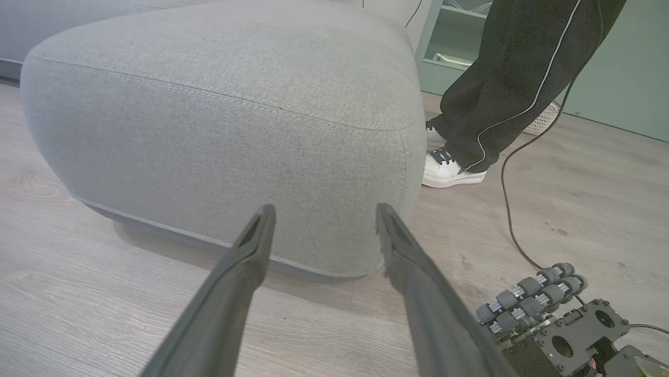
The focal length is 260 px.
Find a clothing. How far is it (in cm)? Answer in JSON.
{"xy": [544, 34], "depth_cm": 48.0}
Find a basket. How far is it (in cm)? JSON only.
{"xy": [546, 121], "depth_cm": 121.1}
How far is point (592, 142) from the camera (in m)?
1.308
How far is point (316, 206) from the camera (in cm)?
29.1
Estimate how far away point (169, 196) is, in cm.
33.2
